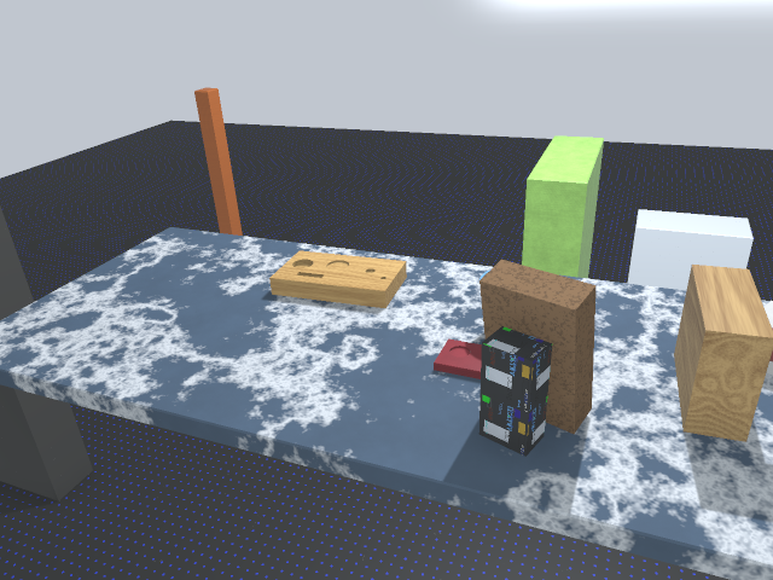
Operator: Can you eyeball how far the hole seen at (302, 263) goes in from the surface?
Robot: 0.9 centimetres
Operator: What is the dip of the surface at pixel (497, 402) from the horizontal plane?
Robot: 90°
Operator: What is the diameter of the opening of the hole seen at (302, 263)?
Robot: 3.6 centimetres
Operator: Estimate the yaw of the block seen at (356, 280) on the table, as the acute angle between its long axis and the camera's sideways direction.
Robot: 19°
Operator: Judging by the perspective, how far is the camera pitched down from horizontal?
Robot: 28°
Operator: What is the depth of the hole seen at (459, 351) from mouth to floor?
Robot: 0.3 centimetres
